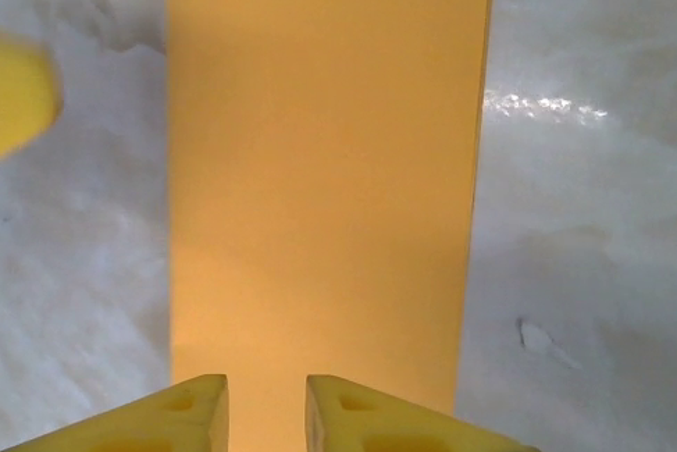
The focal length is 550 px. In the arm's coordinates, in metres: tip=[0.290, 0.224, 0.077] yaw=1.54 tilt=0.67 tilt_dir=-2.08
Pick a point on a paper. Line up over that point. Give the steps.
Paper: pixel (327, 28)
Spot straight below the gripper: (411, 292)
Offset right in the image: about -0.026 m
Offset up in the image: about 0.071 m
Image right, in the arm's axes = (cos(yaw), sin(yaw)) = (cos(1.54), sin(1.54)) = (0.031, 1.000)
Image up, in the arm's axes = (-sin(yaw), cos(yaw)) = (-1.000, 0.031)
Move = offset right * image right + offset up * image up = -0.026 * (0.031, 1.000) + 0.071 * (-1.000, 0.031) = (-0.072, -0.024) m
Goal = tip + move = (0.290, 0.224) + (-0.072, -0.024) = (0.218, 0.200) m
Distance to move = sqrt((-0.072)^2 + (-0.024)^2) = 0.076 m
Lined up before moving (within 0.02 m)? 0.076 >= 0.02, so no
